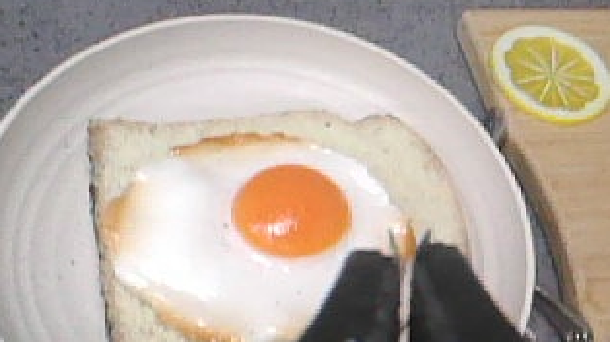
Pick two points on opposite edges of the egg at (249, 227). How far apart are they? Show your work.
Actual span ~ 9.1 cm
Edge pixels: (150, 304), (344, 155)
Span in the image = sqrt((344 - 150)**2 + (304 - 155)**2) = 245 px
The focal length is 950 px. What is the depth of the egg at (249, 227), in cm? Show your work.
Distance = focal length * actual span / span in the image = 950 * 9.1 / 245 = 35.3 cm
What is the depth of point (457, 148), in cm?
38.9
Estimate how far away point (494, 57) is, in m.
0.434
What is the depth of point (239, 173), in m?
0.347
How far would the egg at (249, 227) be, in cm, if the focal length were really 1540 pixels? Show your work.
Distance = focal length * actual span / span in the image = 1540 * 9.1 / 245 = 57.2 cm
